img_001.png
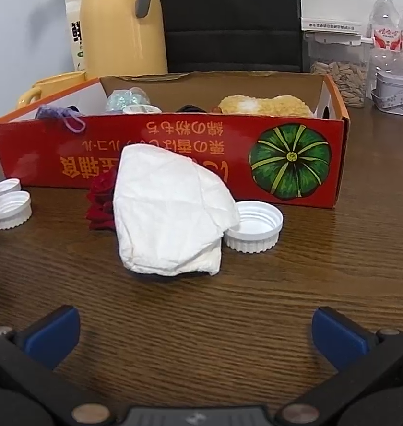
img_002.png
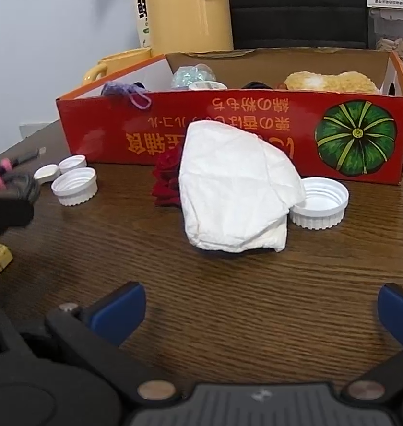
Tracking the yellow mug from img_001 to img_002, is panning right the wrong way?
No
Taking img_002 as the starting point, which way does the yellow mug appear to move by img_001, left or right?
Left
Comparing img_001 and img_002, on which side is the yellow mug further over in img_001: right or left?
Left
